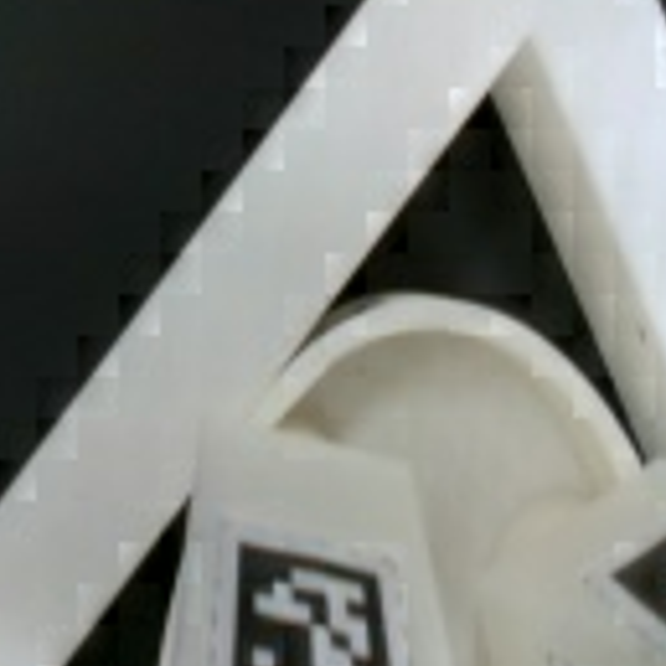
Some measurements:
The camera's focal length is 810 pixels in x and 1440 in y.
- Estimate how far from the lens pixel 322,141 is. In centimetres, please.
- 14.5 centimetres
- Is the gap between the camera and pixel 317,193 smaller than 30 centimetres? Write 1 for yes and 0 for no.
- 1
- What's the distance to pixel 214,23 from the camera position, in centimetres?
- 17.1 centimetres
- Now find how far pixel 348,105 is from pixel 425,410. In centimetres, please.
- 3.9 centimetres
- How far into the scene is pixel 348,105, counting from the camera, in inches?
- 5.7 inches
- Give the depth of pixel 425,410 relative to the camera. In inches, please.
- 6.4 inches
